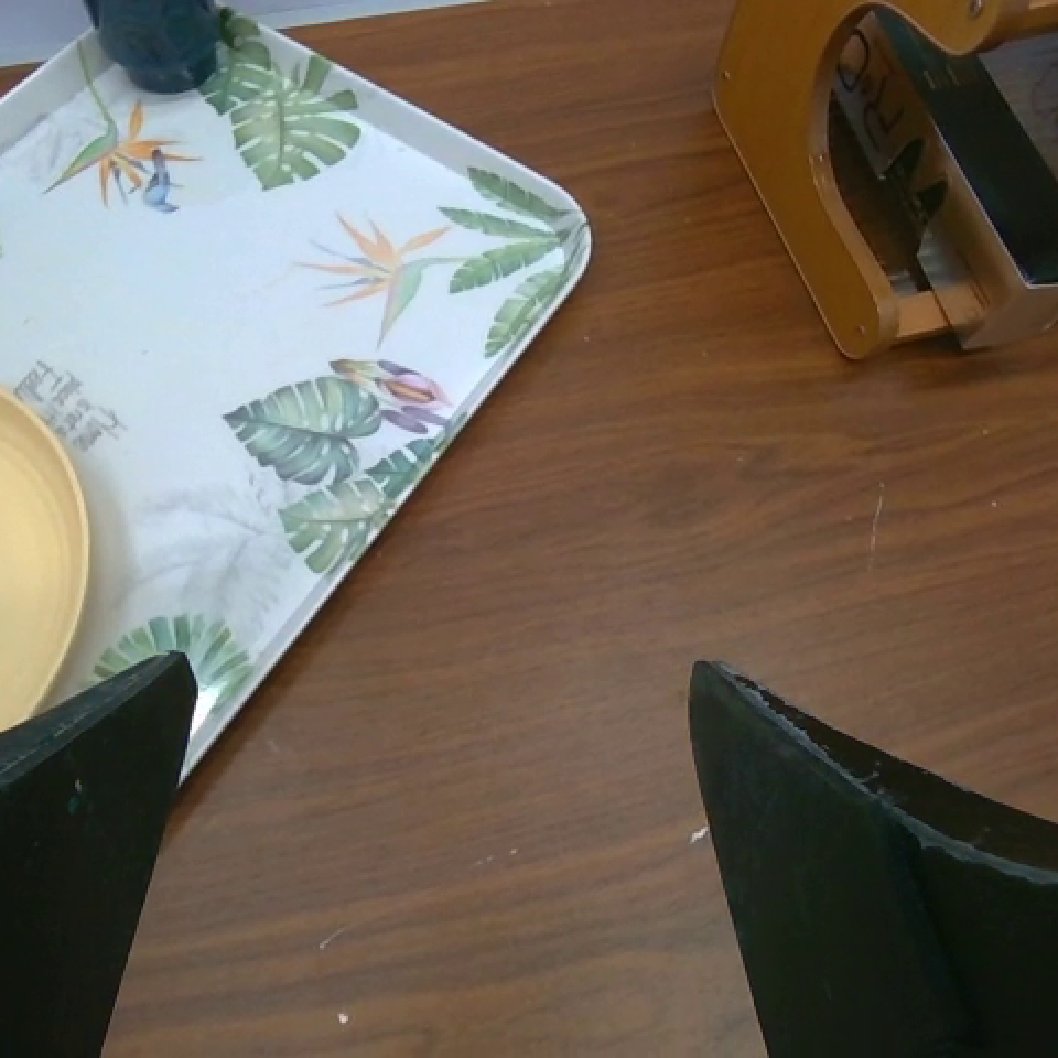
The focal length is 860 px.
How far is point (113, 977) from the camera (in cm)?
11.7
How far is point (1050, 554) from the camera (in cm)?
38.4
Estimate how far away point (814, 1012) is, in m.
0.09
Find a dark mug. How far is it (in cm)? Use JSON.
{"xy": [159, 42], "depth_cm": 43.9}
